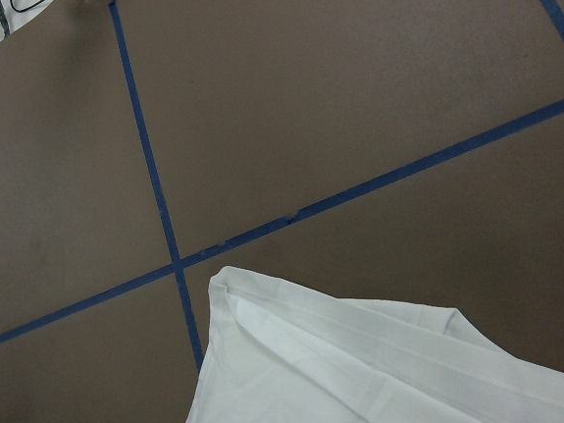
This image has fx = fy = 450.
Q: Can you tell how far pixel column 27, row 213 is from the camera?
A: 54.3 centimeters.
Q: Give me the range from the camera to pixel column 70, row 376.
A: 47.3 centimeters.
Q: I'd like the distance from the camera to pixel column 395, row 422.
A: 35.3 centimeters.
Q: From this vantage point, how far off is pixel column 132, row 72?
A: 52.6 centimeters.
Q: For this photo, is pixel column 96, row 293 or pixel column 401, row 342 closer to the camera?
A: Pixel column 401, row 342.
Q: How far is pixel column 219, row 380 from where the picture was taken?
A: 40.8 centimeters.
